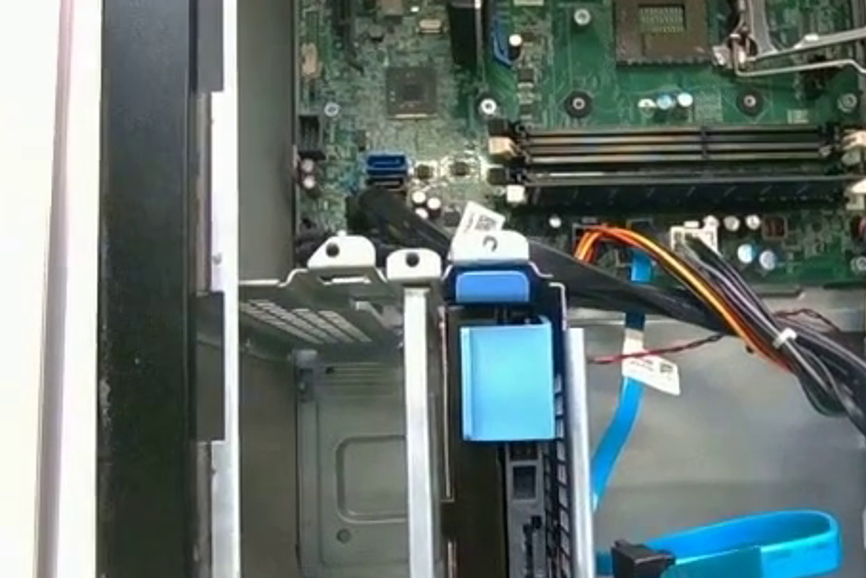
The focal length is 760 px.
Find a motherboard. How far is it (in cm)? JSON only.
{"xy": [536, 56], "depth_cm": 33.0}
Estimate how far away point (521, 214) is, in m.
0.321
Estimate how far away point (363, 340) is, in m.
0.301
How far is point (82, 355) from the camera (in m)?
0.327
